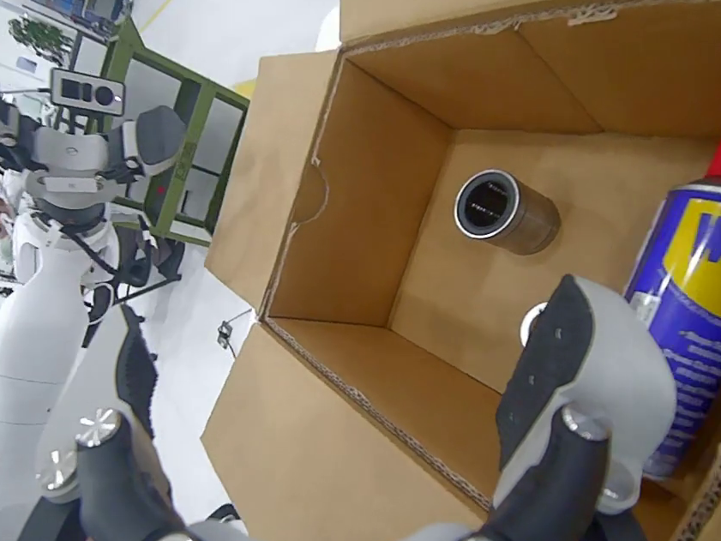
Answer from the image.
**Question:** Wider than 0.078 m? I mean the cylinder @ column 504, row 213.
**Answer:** no

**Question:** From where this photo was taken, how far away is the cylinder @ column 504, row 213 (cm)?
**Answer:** about 28.3 cm

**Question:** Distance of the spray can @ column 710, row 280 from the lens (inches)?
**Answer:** about 7.6 in

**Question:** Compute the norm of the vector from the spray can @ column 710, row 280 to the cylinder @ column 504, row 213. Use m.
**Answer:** about 0.125 m

